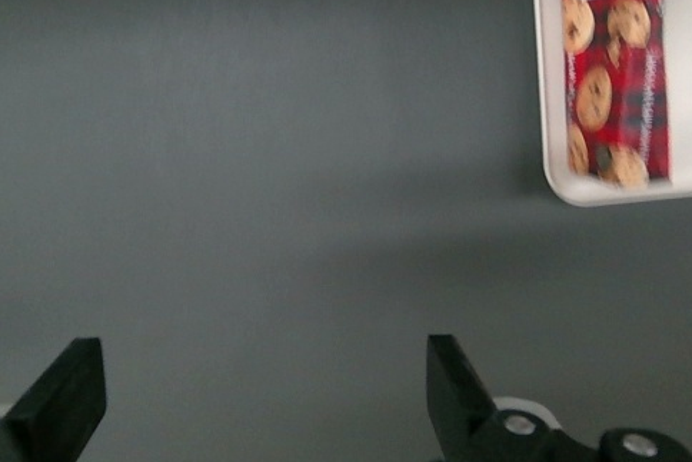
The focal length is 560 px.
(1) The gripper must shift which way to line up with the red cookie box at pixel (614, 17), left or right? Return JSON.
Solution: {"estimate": "right"}
